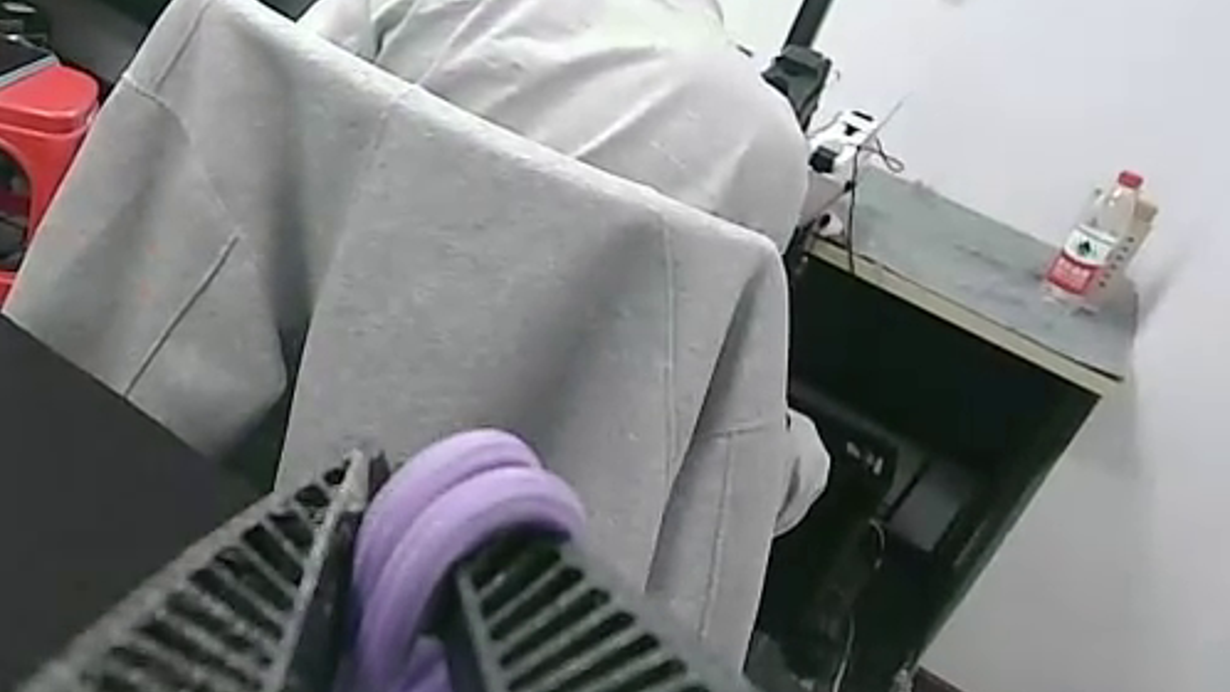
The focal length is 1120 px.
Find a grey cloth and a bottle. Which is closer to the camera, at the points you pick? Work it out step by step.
Grey cloth: at (280, 221), depth: about 85.6 cm
Bottle: at (1097, 233), depth: about 178.5 cm
Depths: 85.6 < 178.5
Answer: grey cloth
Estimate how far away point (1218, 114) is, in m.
1.811
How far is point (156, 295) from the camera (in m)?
0.890
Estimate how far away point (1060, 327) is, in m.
1.680
